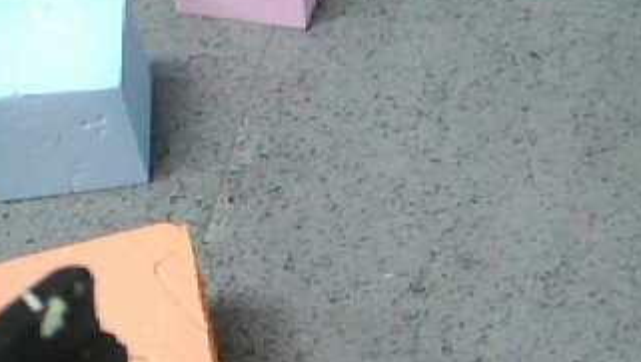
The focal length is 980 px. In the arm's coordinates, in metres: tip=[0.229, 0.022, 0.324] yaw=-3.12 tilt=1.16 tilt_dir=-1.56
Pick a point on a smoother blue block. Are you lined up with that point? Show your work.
Smoother blue block: pixel (52, 89)
Spot straight below the gripper: below the image
Offset right in the image ≈ -0.135 m
Offset up in the image ≈ 0.187 m
Image right, in the arm's axes = (cos(yaw), sin(yaw)) = (cos(-3.12), sin(-3.12)) = (-1.000, -0.022)
Image up, in the arm's axes = (-sin(yaw), cos(yaw)) = (0.022, -1.000)
Move = offset right × image right + offset up × image up = -0.135 × (-1.000, -0.022) + 0.187 × (0.022, -1.000) = (0.139, -0.184) m
Target = tip + move = (0.229, 0.022) + (0.139, -0.184) = (0.368, -0.162) m
Length of the move = √(0.139² + (-0.184)²) = 0.231 m
Lined up (within 0.02 m)? 0.231 ≥ 0.02, so no
